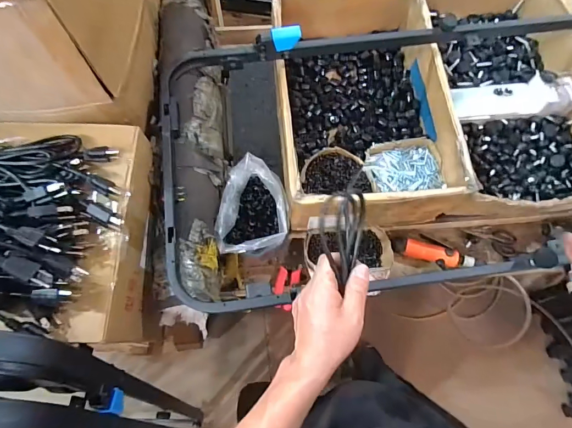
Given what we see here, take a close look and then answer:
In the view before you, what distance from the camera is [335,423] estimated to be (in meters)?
0.538

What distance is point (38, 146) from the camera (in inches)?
21.88

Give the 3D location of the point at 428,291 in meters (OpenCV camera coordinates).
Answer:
(0.549, 0.296, 1.400)

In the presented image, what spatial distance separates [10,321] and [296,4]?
0.810 m

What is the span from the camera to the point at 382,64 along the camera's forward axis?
90.9 centimetres

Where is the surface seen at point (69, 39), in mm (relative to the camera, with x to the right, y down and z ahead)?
(-283, -228, 463)

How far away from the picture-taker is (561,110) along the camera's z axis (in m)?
0.822

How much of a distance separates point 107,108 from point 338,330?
49.7 centimetres

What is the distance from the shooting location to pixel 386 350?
4.402 feet

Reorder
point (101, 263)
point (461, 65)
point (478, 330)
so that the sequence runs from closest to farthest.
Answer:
1. point (101, 263)
2. point (461, 65)
3. point (478, 330)

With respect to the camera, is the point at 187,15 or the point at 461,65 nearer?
the point at 187,15

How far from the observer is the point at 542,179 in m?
0.826

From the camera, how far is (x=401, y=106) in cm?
86.6

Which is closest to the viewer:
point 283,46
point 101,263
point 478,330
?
point 101,263

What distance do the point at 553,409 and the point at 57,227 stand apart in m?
1.614

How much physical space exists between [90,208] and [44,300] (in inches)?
5.36

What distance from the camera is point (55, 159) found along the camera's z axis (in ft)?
1.785

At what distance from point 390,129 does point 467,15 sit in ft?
1.374

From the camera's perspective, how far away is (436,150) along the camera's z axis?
2.577ft

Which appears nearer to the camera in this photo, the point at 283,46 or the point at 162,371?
the point at 283,46

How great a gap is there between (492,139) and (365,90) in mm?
315

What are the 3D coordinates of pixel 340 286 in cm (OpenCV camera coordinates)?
(6.8, 9.1, 45.3)

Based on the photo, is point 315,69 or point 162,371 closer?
point 315,69
